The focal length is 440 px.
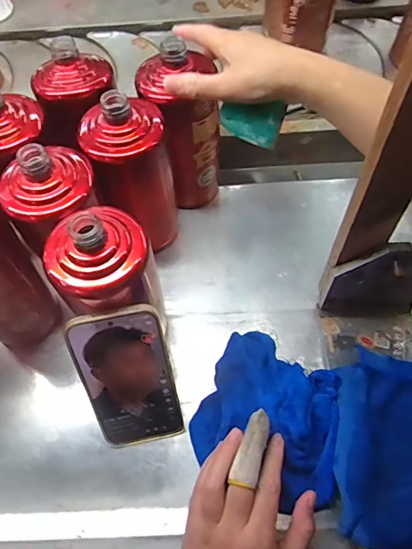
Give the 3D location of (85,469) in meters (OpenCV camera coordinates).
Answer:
(-0.116, 0.189, 0.427)

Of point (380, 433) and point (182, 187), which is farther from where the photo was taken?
point (182, 187)

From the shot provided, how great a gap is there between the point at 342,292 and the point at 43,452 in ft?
1.106

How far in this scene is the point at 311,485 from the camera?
0.394 meters

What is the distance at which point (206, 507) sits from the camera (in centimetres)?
34.7

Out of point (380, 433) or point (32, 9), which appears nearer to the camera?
point (380, 433)

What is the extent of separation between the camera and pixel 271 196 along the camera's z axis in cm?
57.0

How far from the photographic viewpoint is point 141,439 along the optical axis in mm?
434

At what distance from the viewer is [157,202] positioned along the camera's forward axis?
0.478 meters

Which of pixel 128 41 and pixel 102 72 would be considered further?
pixel 128 41

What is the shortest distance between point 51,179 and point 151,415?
0.234 metres

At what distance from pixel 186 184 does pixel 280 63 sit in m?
0.196

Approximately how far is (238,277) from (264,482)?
0.803 ft

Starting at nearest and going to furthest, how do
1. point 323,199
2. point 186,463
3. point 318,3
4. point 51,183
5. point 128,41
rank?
point 51,183 → point 186,463 → point 318,3 → point 323,199 → point 128,41

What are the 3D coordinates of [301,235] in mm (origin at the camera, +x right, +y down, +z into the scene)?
(121, -50, 560)

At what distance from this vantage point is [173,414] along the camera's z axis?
0.419 metres

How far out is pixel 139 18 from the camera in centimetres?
67.8

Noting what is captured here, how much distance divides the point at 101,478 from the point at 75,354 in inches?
5.63

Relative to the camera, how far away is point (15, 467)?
16.97 inches

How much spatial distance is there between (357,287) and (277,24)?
342 millimetres

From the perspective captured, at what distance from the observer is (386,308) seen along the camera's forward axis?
0.466 meters

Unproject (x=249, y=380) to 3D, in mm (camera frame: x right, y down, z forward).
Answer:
(42, 103, 425)

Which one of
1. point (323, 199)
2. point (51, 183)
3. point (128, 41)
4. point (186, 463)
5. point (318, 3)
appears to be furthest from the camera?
point (128, 41)
